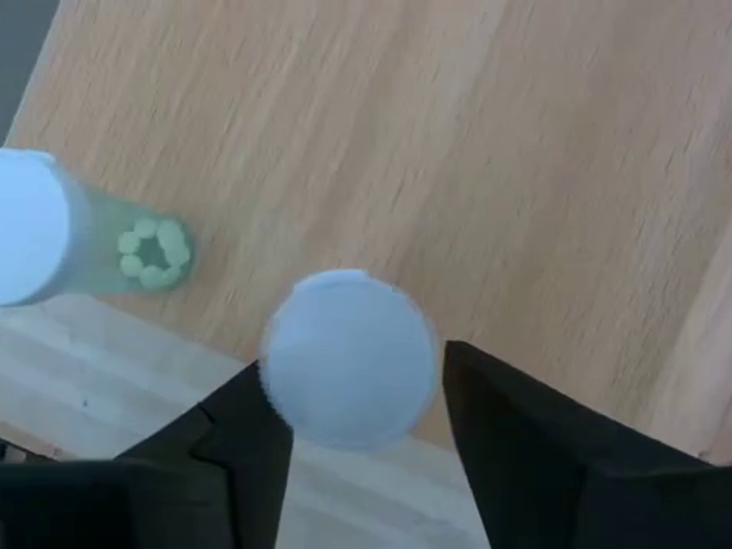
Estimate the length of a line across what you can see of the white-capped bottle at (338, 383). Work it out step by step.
True size: about 2.5 cm
Opposite edges: (311, 440), (388, 284)
Apparent size = sqrt((388 - 311)^2 + (440 - 284)^2) = 174 px
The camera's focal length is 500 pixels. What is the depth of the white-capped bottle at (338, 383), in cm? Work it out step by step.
Depth = focal length * true size / apparent size = 500 * 2.5 / 174 = 7.2 cm
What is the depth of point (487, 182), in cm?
13.1
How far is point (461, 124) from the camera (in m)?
0.131
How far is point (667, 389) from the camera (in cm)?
26.4
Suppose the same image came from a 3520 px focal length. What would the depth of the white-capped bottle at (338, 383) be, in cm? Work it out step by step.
Depth = focal length * true size / apparent size = 3520 * 2.5 / 174 = 50.6 cm
